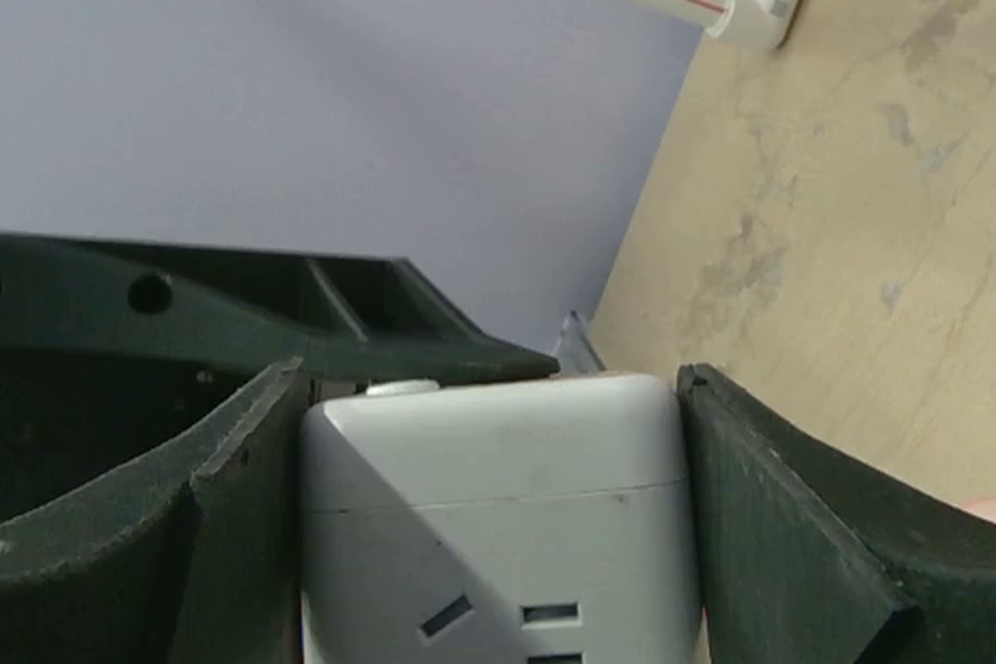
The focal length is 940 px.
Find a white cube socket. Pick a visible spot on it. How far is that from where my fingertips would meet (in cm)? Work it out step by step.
Where the fingertips would meet: at (498, 360), depth ≈ 14.8 cm
White cube socket: at (496, 494), depth ≈ 11.3 cm
Ahead = object depth - fingertip depth = 11.3 - 14.8 = -3.5 cm
Right of the fingertips ≈ 0.0 cm
Down from the fingertips ≈ 1.0 cm
Distance = √(ahead² + right² + down²) = √((-3.5)² + 0.0² + 1.0²) = 3.6 cm
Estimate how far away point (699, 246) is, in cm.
66.0
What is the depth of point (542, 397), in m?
0.115
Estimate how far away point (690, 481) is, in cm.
12.2
